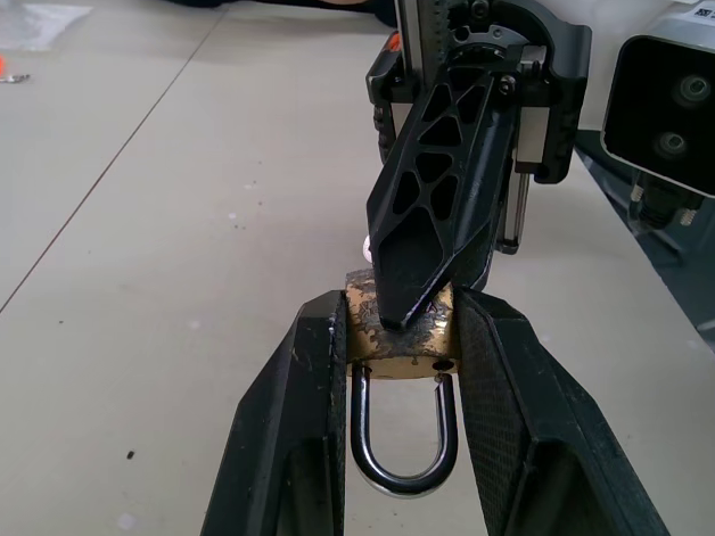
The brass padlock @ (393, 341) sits 8.9 cm from the camera.
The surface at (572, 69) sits 11.9 cm from the camera.
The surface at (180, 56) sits 48.0 cm from the camera.
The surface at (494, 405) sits 6.9 cm from the camera.
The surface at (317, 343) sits 7.4 cm from the camera.
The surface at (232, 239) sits 28.0 cm from the camera.
